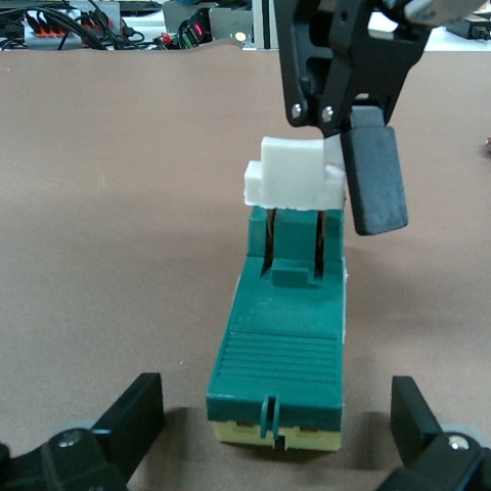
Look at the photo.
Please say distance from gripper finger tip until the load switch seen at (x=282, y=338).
4 centimetres

